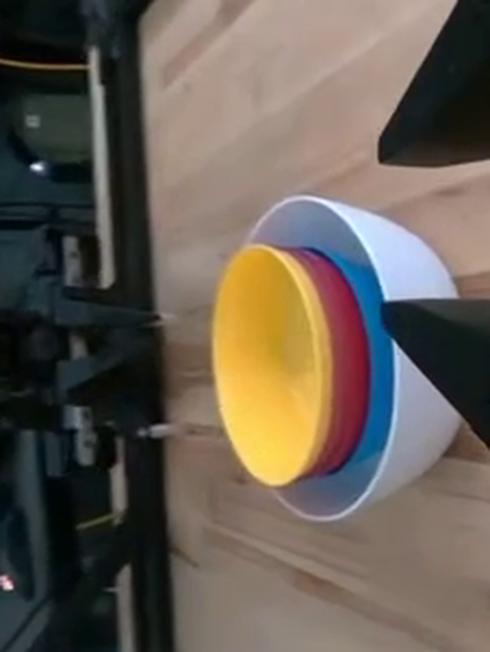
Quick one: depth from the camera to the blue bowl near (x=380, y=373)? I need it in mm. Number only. 310
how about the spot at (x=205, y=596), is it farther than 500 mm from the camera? Yes.
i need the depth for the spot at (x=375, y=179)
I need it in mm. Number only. 385
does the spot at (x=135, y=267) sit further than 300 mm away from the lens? Yes.
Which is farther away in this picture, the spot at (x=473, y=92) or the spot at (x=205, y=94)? spot at (x=205, y=94)
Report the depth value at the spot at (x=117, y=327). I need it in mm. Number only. 510
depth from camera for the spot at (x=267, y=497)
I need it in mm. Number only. 515
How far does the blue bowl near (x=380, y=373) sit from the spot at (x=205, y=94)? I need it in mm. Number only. 366
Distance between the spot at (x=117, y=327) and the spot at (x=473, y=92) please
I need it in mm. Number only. 452
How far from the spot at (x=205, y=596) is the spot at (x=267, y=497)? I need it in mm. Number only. 170
